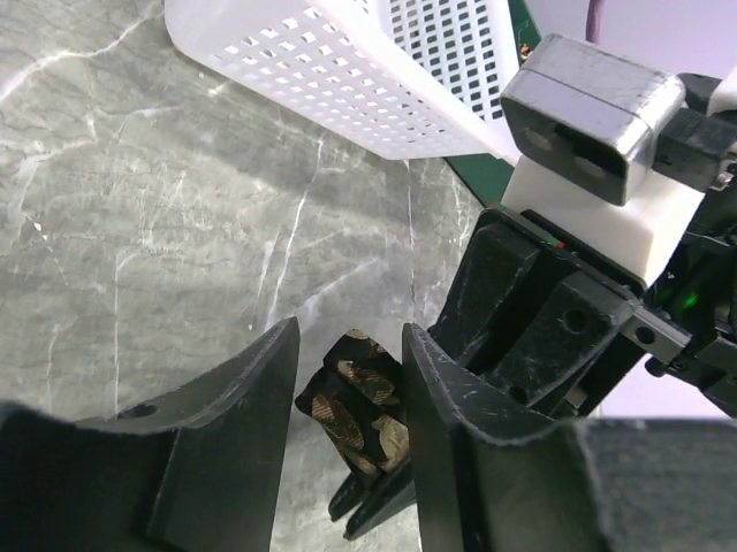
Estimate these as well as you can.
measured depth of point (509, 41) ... 0.34 metres
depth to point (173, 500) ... 0.06 metres
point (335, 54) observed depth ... 0.20 metres
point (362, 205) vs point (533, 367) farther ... Point (362, 205)
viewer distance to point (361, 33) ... 0.17 metres
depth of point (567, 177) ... 0.15 metres
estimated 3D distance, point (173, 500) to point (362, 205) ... 0.29 metres
